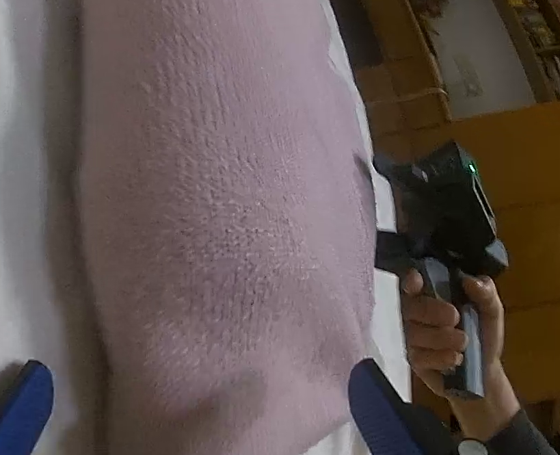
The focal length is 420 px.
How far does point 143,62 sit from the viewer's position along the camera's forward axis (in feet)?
0.315

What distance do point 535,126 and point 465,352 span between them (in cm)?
150.0

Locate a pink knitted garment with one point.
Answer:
(212,218)

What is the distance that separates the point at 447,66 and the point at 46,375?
2459mm

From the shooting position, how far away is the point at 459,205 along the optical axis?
0.283 m

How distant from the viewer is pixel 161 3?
0.097 metres

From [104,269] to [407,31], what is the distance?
6.136ft

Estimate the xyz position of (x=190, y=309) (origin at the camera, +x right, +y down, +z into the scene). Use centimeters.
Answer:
(-2.1, 1.9, 9.5)

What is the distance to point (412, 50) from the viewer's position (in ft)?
5.317

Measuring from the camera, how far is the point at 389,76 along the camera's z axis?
5.409ft

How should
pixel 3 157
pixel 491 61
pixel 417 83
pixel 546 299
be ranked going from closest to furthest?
pixel 3 157
pixel 546 299
pixel 417 83
pixel 491 61

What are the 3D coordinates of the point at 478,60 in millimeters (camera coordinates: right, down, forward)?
(1146, -928, 2040)

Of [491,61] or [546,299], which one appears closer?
[546,299]

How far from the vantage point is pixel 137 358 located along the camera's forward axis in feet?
0.295

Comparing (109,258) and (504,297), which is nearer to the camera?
(109,258)

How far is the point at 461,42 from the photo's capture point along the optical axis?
209.0cm

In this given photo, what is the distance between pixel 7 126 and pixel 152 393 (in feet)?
0.248

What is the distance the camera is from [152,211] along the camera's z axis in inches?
3.65
